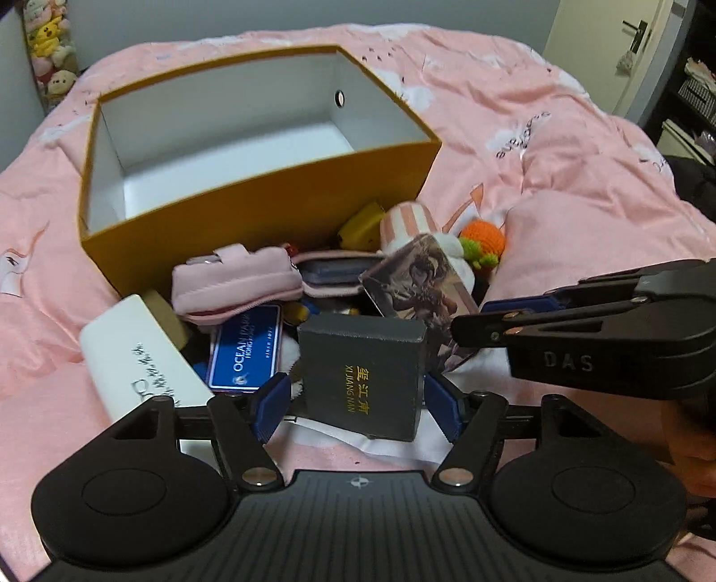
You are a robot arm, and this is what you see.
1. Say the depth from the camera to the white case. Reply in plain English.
15.9 centimeters.
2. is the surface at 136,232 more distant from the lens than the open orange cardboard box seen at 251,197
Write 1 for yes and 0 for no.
0
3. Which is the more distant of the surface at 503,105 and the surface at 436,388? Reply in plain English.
Looks like the surface at 503,105.
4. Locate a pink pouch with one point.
237,280
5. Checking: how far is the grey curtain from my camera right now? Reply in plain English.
I can't see the grey curtain here.
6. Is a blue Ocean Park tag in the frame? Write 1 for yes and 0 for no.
1
